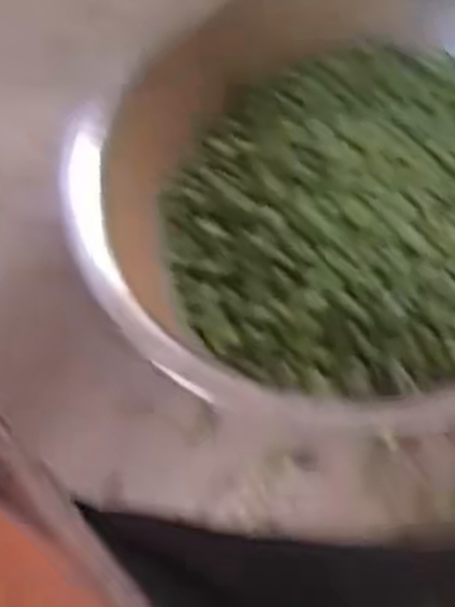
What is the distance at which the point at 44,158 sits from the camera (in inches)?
41.75

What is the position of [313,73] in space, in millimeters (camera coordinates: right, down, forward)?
(79, -213, 946)

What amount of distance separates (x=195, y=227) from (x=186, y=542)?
0.472 meters

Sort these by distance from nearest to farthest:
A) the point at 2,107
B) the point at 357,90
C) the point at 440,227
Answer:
the point at 440,227 < the point at 357,90 < the point at 2,107

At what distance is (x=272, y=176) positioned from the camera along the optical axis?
90.9cm

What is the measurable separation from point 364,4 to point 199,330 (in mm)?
333

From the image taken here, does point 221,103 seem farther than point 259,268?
Yes

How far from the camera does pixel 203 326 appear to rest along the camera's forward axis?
86.4 centimetres

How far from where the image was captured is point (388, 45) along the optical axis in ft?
3.032

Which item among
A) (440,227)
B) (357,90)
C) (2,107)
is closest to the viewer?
(440,227)

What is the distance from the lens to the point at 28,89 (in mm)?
1067

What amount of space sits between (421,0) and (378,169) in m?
0.166

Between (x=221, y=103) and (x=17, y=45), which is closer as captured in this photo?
(x=221, y=103)

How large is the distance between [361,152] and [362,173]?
2.8 cm

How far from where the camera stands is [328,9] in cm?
92.5

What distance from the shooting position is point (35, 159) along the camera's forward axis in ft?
3.488

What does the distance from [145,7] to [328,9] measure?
0.887 ft

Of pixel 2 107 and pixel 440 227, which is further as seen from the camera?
pixel 2 107

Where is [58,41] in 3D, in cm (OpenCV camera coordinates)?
(-17.8, -27.5, 108.4)

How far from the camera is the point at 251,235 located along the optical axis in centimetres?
88.1

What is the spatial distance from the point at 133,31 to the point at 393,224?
439mm

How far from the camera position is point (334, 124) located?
3.007 feet

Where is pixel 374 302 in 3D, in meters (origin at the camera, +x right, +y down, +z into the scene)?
(0.118, -0.001, 0.831)
